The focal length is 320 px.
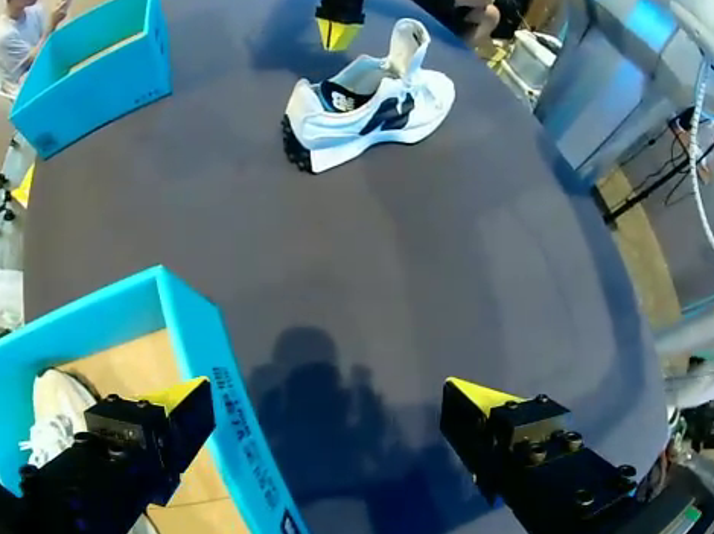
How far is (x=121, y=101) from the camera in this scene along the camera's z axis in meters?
0.393

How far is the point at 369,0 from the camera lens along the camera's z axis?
0.627m

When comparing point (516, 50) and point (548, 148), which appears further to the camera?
point (516, 50)

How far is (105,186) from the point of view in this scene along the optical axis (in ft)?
1.229

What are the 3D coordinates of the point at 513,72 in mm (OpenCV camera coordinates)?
(941, -1116, 1461)

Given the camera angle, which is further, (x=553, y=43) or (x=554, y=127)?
(x=553, y=43)

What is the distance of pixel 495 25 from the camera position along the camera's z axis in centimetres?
122.7

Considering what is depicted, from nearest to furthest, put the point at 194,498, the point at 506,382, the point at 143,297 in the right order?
the point at 143,297
the point at 194,498
the point at 506,382

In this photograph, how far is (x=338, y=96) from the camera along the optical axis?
1.208ft

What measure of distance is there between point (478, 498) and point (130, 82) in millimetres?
803

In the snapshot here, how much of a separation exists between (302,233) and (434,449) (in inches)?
11.91

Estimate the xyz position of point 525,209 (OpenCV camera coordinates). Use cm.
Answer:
(26.3, -8.7, 44.4)

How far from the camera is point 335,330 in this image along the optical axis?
352 millimetres

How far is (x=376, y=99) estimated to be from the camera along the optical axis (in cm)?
35.3

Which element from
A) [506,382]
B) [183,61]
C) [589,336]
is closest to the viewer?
[506,382]

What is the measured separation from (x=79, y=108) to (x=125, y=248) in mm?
298

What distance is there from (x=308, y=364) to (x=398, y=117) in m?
0.334

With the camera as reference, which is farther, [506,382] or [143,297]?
[506,382]

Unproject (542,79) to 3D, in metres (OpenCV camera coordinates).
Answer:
(1.063, -1.023, 1.350)

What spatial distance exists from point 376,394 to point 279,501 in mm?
155

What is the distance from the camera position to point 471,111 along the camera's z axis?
0.501 meters

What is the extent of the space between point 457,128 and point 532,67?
57.32 inches

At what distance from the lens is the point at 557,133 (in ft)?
2.424
